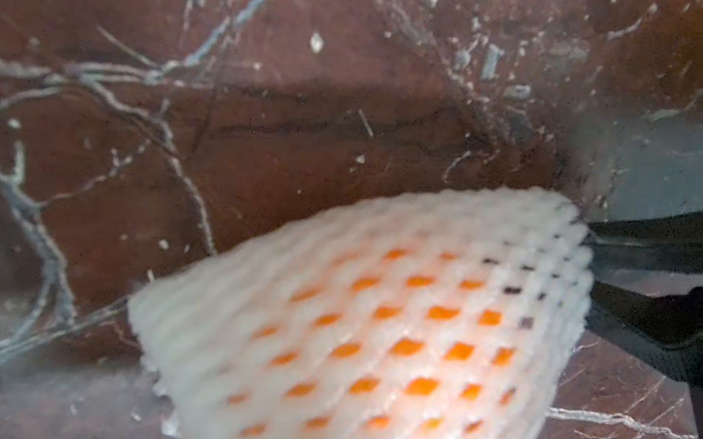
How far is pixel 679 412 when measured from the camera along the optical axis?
0.824 ft

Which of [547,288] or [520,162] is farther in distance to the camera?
[520,162]

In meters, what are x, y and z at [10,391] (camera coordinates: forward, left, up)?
(0.094, 0.072, -0.034)

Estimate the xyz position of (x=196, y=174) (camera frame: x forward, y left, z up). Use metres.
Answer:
(0.096, 0.032, 0.008)

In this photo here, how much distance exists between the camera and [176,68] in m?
0.09

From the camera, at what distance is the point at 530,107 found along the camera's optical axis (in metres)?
0.13

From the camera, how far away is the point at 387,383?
3.30 inches

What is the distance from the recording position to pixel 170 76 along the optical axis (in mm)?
87

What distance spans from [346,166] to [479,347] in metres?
0.04

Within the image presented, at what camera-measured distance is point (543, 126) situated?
135 millimetres

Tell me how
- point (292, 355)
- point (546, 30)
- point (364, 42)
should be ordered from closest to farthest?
point (292, 355) → point (364, 42) → point (546, 30)

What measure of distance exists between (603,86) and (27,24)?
0.14 meters

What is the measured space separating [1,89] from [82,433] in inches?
2.94

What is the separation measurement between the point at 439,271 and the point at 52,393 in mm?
86

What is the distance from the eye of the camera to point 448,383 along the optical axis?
89 mm

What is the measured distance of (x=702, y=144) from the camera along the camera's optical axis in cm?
17.0

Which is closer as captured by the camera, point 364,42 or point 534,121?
point 364,42

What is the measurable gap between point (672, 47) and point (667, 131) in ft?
0.08

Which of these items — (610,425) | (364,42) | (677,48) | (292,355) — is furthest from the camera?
(610,425)

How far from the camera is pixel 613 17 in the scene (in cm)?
13.1

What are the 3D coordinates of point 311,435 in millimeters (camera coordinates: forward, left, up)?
(79, 7, -33)

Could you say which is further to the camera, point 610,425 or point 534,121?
point 610,425

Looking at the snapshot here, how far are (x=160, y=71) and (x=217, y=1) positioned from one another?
15 millimetres
